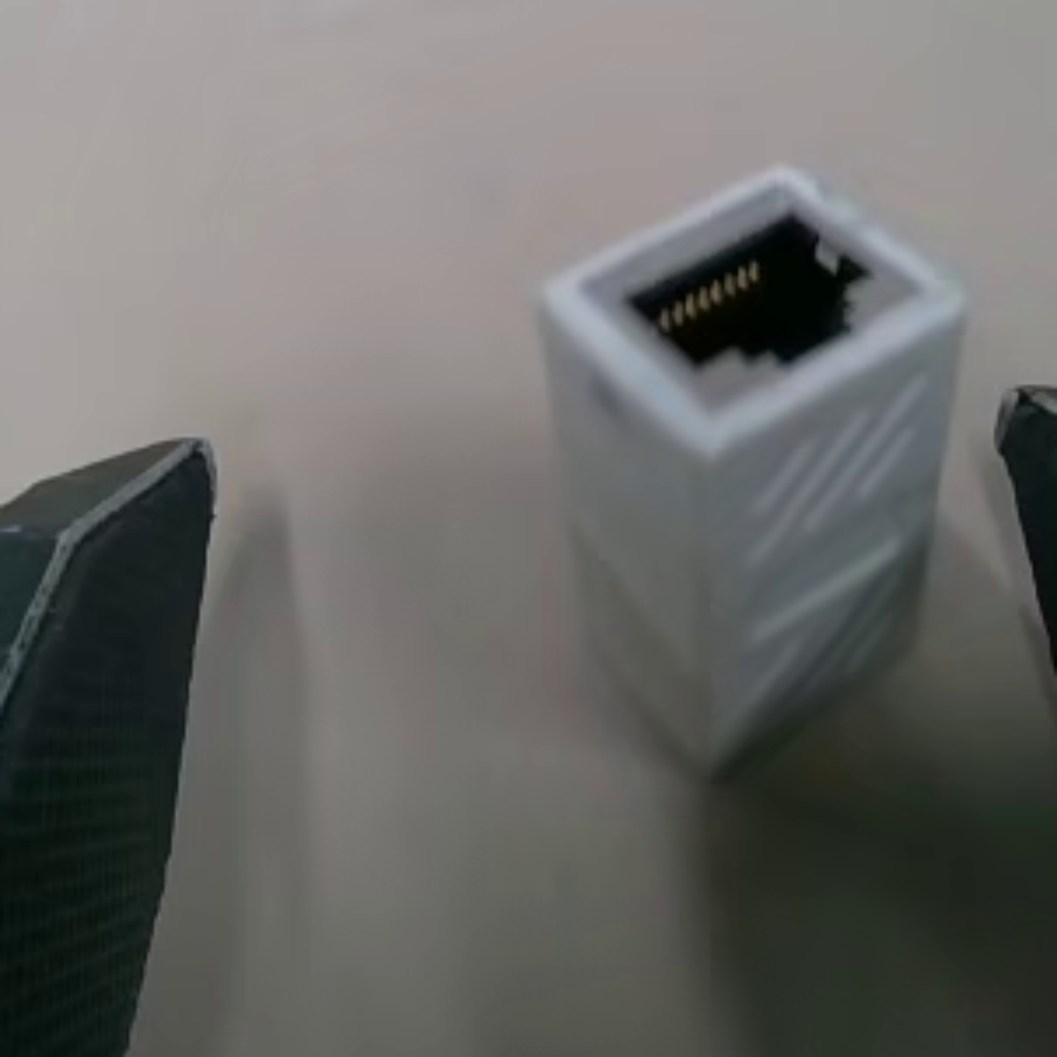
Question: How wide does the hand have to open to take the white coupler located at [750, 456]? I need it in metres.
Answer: 0.024

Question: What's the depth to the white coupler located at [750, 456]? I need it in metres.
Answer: 0.077

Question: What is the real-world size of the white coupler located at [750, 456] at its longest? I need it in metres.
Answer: 0.036

